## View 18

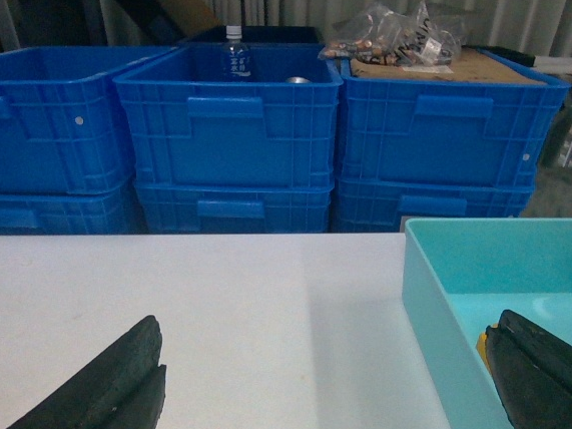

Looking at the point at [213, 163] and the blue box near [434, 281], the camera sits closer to the blue box near [434, 281].
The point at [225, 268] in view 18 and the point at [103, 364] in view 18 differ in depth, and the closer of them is the point at [103, 364] in view 18.
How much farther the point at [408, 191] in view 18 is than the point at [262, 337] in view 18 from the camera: 22.8 centimeters.
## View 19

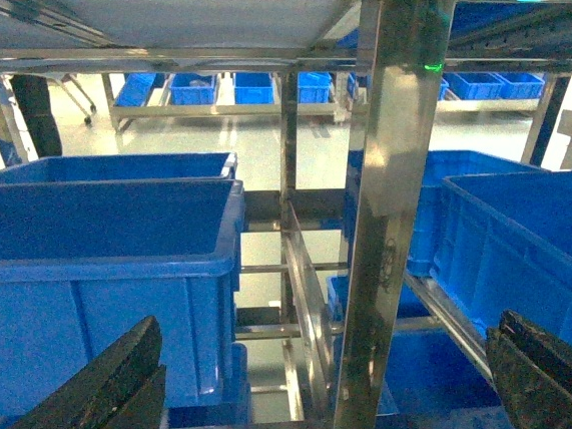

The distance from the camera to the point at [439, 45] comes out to 20.8 centimeters.
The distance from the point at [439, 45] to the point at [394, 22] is 2.8 centimeters.
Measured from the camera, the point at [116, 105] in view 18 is 59.3 centimeters away.
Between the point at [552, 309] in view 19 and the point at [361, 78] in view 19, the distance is 31.8 centimeters.
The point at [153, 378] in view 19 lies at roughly 9.4 centimeters from the camera.
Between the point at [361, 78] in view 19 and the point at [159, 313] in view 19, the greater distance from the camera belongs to the point at [159, 313] in view 19.
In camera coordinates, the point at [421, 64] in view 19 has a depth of 21.0 centimeters.
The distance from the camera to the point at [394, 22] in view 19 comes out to 20.1 centimeters.
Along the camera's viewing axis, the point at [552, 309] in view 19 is 39.7 centimeters out.
